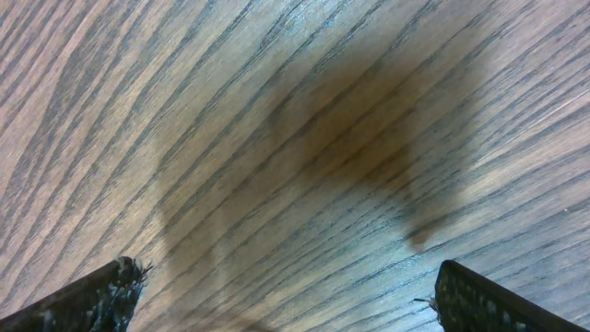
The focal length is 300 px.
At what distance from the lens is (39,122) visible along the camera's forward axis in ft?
0.386

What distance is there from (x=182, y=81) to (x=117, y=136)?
3.6cm

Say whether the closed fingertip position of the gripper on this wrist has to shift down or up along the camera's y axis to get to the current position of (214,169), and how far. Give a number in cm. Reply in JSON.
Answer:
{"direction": "up", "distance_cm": 3.3}

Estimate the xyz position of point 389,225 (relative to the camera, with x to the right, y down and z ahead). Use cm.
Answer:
(3.5, 2.2, 10.9)

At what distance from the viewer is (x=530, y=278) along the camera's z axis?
10.7cm

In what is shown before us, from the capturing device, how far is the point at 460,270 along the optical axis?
0.085 meters

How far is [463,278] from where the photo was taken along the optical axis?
82mm

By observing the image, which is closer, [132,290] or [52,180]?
[132,290]

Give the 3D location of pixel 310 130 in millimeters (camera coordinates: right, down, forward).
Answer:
(6, -12, 103)

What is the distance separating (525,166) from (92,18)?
154 mm

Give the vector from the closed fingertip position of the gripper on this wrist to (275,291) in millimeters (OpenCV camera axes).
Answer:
(-7, 19, 30)

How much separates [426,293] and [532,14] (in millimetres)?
99

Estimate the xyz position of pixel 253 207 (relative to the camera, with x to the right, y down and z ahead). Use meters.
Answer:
(-0.015, 0.017, 0.115)

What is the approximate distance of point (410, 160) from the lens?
3.97 inches

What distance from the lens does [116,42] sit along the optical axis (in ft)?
0.340

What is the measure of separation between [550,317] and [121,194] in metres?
0.139

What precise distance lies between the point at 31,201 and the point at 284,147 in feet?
0.381

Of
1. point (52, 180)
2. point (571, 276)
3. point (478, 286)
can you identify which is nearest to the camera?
point (478, 286)

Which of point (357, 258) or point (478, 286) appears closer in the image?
point (478, 286)

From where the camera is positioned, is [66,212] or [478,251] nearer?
[478,251]

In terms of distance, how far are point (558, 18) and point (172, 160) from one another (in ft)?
0.427

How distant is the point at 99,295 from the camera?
73 mm

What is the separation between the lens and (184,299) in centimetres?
13.4

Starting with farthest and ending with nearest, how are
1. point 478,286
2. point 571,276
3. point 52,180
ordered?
1. point 52,180
2. point 571,276
3. point 478,286

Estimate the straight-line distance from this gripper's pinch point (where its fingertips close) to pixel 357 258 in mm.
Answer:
32

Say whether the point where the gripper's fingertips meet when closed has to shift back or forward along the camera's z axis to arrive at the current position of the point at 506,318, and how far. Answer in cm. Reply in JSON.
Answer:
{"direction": "back", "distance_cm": 2.8}

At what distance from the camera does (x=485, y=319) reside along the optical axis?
0.242 ft
